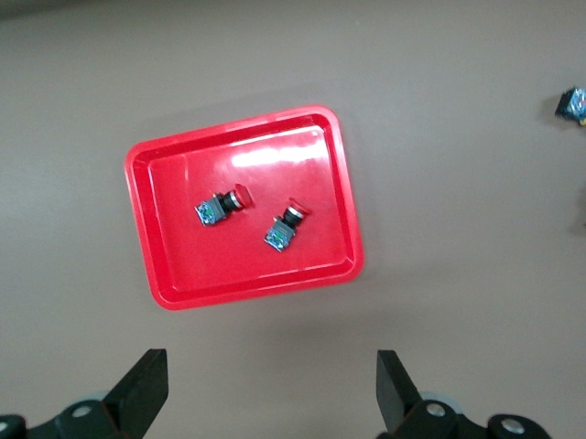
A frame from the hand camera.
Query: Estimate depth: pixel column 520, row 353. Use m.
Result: 0.537
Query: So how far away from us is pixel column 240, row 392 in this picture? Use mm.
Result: 583
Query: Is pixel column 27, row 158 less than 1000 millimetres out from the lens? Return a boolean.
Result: True
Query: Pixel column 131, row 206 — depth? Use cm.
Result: 57.7
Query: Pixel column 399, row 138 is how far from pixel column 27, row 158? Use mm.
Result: 608
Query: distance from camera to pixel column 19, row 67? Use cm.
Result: 57.7
